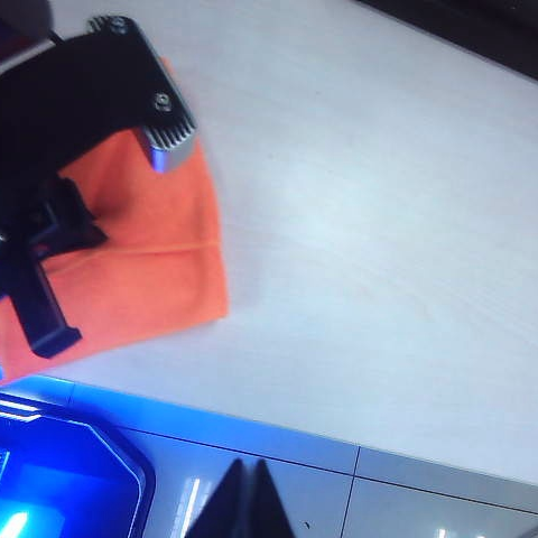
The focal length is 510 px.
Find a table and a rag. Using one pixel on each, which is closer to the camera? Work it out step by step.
Table: pixel (402, 224), depth ≈ 38.2 cm
Rag: pixel (155, 269), depth ≈ 32.7 cm
Comparison: 32.7 < 38.2
Answer: rag
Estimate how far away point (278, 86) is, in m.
0.370
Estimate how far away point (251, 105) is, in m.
0.363
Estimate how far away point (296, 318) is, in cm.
35.3
